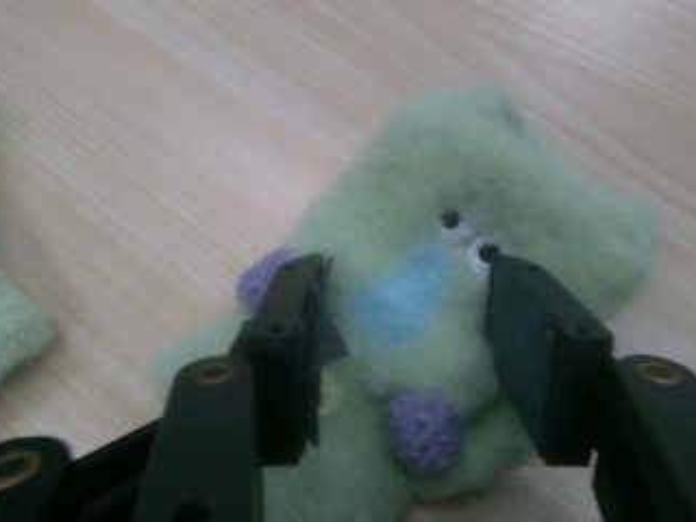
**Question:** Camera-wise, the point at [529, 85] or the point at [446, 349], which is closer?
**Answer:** the point at [446, 349]

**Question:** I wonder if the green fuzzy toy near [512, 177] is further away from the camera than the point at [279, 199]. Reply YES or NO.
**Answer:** NO

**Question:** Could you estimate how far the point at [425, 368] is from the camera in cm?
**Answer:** 9.3 cm

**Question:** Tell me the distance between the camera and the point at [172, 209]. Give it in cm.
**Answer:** 13.5 cm

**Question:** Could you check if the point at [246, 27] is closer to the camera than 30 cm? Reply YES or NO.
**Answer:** YES

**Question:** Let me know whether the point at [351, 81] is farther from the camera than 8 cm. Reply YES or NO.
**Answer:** YES

